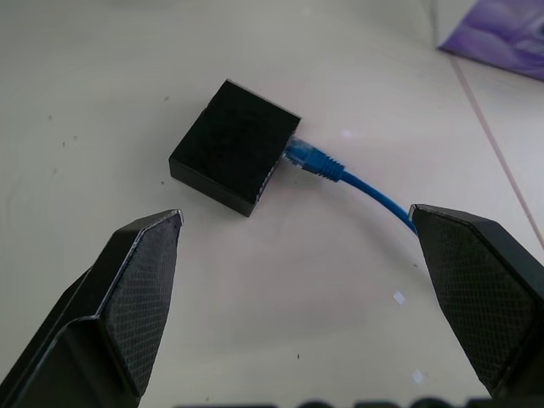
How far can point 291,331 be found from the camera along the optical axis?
0.150m

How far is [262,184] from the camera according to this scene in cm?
15.6

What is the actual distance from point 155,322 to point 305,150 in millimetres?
121

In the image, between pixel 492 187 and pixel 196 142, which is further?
pixel 492 187

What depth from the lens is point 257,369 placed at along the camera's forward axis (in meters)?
0.140

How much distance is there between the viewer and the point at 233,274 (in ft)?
0.506

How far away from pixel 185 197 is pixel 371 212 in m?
0.099

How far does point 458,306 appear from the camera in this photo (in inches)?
3.09

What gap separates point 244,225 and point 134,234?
9.4 cm

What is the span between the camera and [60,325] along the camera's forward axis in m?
0.055

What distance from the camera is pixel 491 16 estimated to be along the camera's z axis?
0.758ft

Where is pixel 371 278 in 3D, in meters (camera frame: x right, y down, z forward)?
(0.052, 0.037, 0.167)

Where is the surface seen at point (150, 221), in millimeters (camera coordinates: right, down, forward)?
(-30, 4, 84)

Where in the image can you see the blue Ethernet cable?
(340, 174)

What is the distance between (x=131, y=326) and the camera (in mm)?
66

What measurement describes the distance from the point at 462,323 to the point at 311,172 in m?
0.114

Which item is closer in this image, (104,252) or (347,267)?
(104,252)

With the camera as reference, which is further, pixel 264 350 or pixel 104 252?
pixel 264 350
